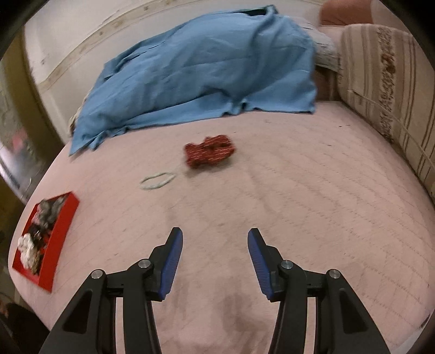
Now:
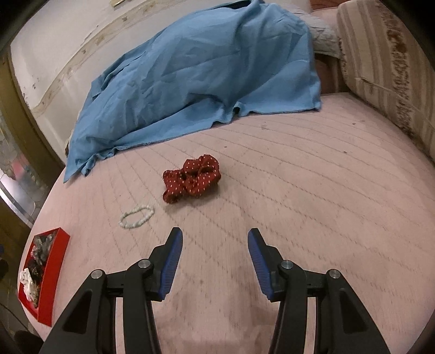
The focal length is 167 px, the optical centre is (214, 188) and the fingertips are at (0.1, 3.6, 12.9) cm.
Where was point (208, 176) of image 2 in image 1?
[225, 149]
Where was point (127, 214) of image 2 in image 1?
[147, 178]
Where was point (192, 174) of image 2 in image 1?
[210, 148]
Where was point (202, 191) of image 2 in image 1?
[220, 159]
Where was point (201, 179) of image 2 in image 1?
[219, 151]
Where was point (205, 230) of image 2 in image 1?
[218, 196]
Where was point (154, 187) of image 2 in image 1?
[173, 157]
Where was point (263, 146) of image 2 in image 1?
[267, 135]
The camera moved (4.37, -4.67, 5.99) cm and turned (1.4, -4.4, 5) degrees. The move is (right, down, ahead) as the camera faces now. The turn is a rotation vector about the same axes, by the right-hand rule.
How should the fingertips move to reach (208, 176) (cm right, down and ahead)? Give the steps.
Same point in image 1: (225, 149)
Lens distortion: small
Corrected for the turn = (225, 149) rotated by (-1.4, 4.4, -5) degrees = (235, 152)
Disparity in x = 235 - 208 = 27 px
Pixels from centre = 235 - 214 = 21 px
Depth = (focal length * move right - pixels from centre * move ahead) / disparity = (167 * 4.37 - 21 * 5.99) / 27 = (729.79 - 125.79) / 27 = 604 / 27 = 22.4 cm
Right of the camera = (x - centre x) * depth / focal length = (208 - 214) * 22.4 / 167 = -0.8 cm
Down from the camera = (y - centre y) * depth / focal length = (176 - 188) * 22.4 / 167 = -1.6 cm
Offset = (right, down, depth) - fingertips = (-0.8, -1.6, 22.4) - (0.1, 3.6, 12.9) = (-0.9, -5.2, 9.5) cm
Between the fingers? no
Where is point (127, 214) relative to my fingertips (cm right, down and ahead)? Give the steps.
Same point in image 1: (147, 178)
Lens distortion: too large to triangulate
Estimated depth ≈ 26.3 cm
Right of the camera ≈ -15.4 cm
Down from the camera ≈ 4.7 cm
Offset = (right, down, depth) - fingertips = (-15.4, 4.7, 26.3) - (0.1, 3.6, 12.9) = (-15.5, 1.1, 13.4) cm
Between the fingers? no
